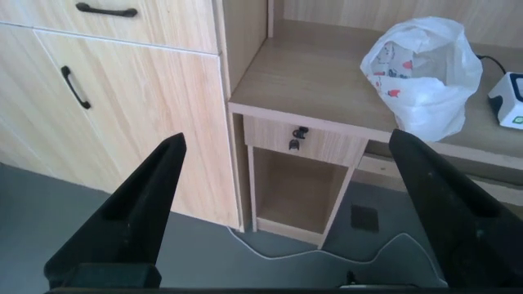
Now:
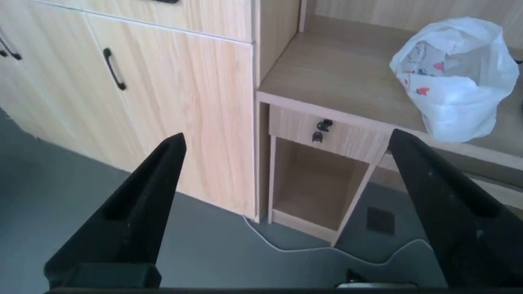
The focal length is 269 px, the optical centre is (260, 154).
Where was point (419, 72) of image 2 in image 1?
[389, 72]
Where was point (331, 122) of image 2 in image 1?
[306, 130]
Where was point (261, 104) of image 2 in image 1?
[234, 115]
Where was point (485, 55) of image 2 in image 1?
[449, 52]
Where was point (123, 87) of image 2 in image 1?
[88, 106]
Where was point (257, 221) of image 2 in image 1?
[241, 231]
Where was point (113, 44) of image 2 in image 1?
[71, 62]
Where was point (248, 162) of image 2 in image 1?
[226, 174]
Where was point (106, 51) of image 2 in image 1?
[64, 69]
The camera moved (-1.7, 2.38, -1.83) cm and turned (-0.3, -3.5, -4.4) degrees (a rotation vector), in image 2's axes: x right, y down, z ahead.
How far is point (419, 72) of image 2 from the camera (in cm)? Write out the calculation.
Same point in image 1: (389, 72)
Lens distortion: small
With the camera's turn undone = (389, 72) rotated by (0.3, 3.5, 4.4) degrees = (416, 79)
Parallax in y = 79 - 72 = 7 px, too small to triangulate
Depth by eye: about 66.3 cm
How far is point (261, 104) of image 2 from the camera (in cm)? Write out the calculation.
Same point in image 1: (234, 115)
Lens distortion: small
With the camera's turn undone = (234, 115) rotated by (0.3, 3.5, 4.4) degrees = (254, 112)
Parallax in y = 112 - 104 = 8 px, too small to triangulate
Depth by eye: about 66.6 cm
